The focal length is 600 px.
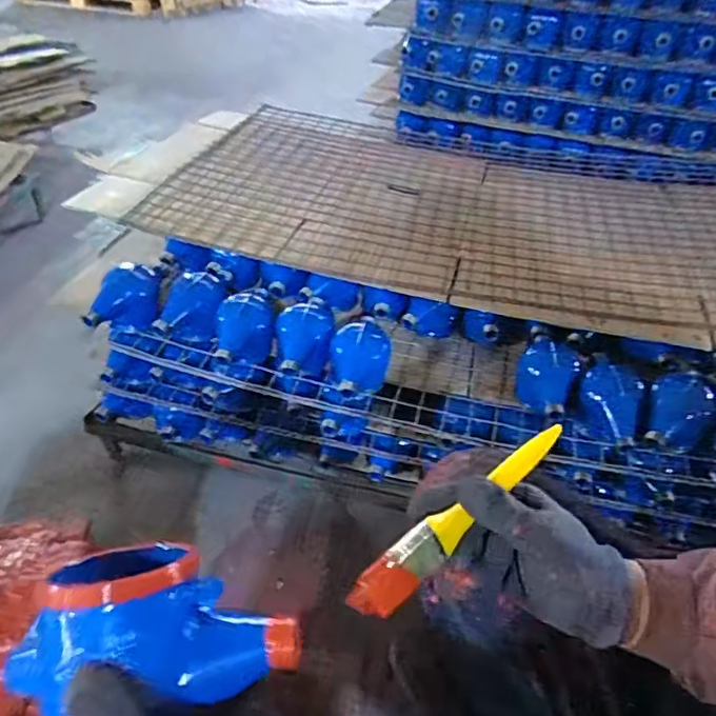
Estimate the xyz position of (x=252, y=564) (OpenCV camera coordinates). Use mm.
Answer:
(-170, 333, 965)

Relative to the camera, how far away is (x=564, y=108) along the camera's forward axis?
1.48 m

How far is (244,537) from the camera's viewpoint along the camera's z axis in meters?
1.00

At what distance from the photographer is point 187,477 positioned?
1.07m

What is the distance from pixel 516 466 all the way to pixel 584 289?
63.8 cm

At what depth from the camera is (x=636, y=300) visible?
93.7 centimetres

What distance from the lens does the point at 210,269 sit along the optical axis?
38.05 inches

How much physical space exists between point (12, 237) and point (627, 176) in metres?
1.59

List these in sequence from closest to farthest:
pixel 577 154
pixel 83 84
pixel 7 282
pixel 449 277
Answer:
pixel 449 277 → pixel 577 154 → pixel 7 282 → pixel 83 84

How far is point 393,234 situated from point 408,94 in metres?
0.69

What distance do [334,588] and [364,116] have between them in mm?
1224

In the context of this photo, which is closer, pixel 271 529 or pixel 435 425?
pixel 435 425

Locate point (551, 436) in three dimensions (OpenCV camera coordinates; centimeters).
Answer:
(13.3, 5.4, 41.1)

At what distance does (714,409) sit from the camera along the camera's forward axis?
2.665 feet

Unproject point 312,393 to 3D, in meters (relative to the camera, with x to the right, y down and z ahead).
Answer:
(-0.068, 0.052, 0.884)

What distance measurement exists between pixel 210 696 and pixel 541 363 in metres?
0.66

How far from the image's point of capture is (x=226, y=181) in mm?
1112

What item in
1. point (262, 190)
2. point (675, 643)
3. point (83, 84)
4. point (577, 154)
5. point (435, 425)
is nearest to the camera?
point (675, 643)

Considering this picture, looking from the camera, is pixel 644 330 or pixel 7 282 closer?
pixel 644 330

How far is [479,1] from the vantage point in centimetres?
131.1

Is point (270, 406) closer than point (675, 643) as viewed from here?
No

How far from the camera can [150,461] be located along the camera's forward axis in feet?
3.50

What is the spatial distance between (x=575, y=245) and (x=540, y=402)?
37.7 cm
